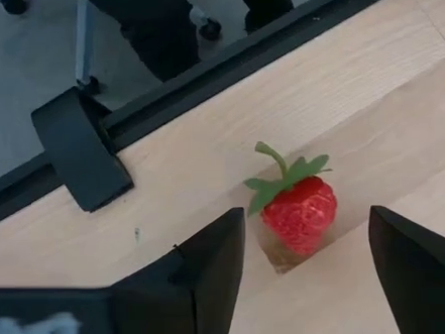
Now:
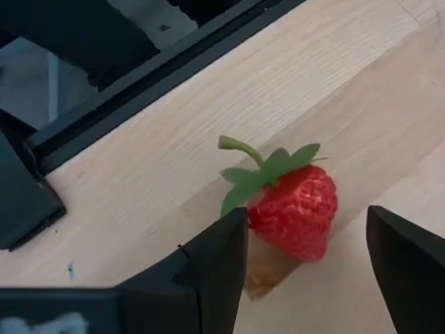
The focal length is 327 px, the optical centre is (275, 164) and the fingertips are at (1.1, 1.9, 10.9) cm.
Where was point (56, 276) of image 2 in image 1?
[124, 237]
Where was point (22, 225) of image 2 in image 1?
[100, 194]
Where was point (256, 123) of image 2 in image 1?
[297, 127]
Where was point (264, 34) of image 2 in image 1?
[314, 45]
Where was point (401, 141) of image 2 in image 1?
[418, 158]
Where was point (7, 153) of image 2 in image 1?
[87, 131]
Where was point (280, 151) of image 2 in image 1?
[301, 160]
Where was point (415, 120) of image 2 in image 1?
[433, 141]
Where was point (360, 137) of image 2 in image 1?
[384, 150]
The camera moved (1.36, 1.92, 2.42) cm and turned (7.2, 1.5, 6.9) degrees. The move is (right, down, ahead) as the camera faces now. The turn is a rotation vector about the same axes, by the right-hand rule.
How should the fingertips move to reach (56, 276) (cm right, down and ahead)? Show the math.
Match in image 1: (124, 237)
Lens distortion: small
With the camera's turn undone = (124, 237) rotated by (-7.2, -1.5, -6.9) degrees = (120, 302)
Disparity in x = 120 - 56 = 64 px
Pixels from centre = 120 - 275 = -155 px
Depth = (focal length * move right - pixels from centre * move ahead) / disparity = (327 * 1.36 - (-155) * 2.42) / 64 = (444.72 - (-375.1)) / 64 = 819.82 / 64 = 12.8 cm
Right of the camera: about -8.7 cm
Down from the camera: about 4.5 cm
From the fingertips = (right, down, depth) - fingertips = (-8.7, 4.5, 12.8) - (1.1, 1.9, 10.9) = (-9.8, 2.6, 1.9) cm
Between the fingers? no
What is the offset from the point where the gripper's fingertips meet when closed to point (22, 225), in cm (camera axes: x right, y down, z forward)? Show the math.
Match in image 1: (100, 194)
Lens distortion: small
With the camera's turn undone = (100, 194) rotated by (-7.2, -1.5, -6.9) degrees = (92, 259)
Disparity in x = 92 - 22 = 70 px
Pixels from centre = 92 - 275 = -183 px
Depth = (focal length * move right - pixels from centre * move ahead) / disparity = (327 * 1.36 - (-183) * 2.42) / 70 = (444.72 - (-442.86)) / 70 = 887.58 / 70 = 12.7 cm
Right of the camera: about -10.0 cm
Down from the camera: about 2.4 cm
From the fingertips = (right, down, depth) - fingertips = (-10.0, 2.4, 12.7) - (1.1, 1.9, 10.9) = (-11.1, 0.5, 1.8) cm
Between the fingers? no
